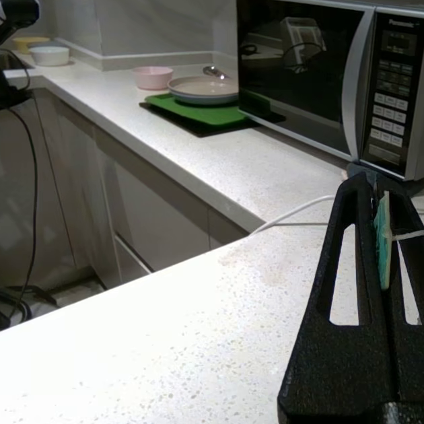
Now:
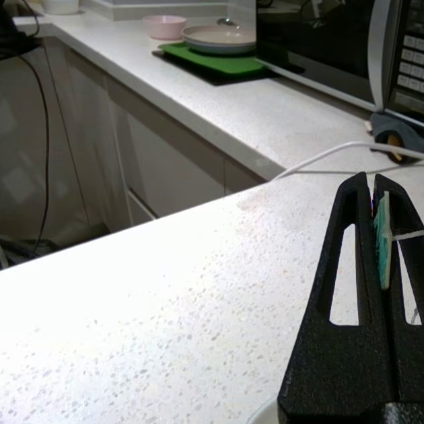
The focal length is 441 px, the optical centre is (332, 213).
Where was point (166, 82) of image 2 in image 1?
[152, 134]
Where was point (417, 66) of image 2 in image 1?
[388, 120]
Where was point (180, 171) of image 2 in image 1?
[166, 219]
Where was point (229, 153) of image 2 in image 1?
[213, 204]
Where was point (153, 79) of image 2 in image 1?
[139, 131]
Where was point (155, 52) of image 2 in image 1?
[141, 103]
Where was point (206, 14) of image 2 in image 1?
[193, 62]
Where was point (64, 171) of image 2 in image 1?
[51, 216]
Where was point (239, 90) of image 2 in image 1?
[223, 141]
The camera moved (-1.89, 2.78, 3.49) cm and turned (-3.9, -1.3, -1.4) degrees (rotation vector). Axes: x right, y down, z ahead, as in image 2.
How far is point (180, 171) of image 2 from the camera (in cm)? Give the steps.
Match in image 1: (166, 219)
Lens distortion: small
Corrected for the turn = (166, 219) rotated by (3.9, 1.3, 1.4) degrees = (177, 185)
Shift in y = 185 - 171 = 14 px
Pixels from centre = 185 - 213 = -28 px
Depth = (focal length × move down - pixels from centre × move ahead) / shift = (441 × 2.78 - (-28) × 3.49) / 14 = (1225.98 - (-97.72)) / 14 = 1323.7 / 14 = 94.5 cm
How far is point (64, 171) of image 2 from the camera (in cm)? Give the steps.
Match in image 1: (51, 216)
Lens distortion: small
Corrected for the turn = (51, 216) rotated by (3.9, 1.3, 1.4) degrees = (65, 179)
Shift in y = 179 - 171 = 8 px, too small to triangulate
Estimated depth ≈ 153.3 cm
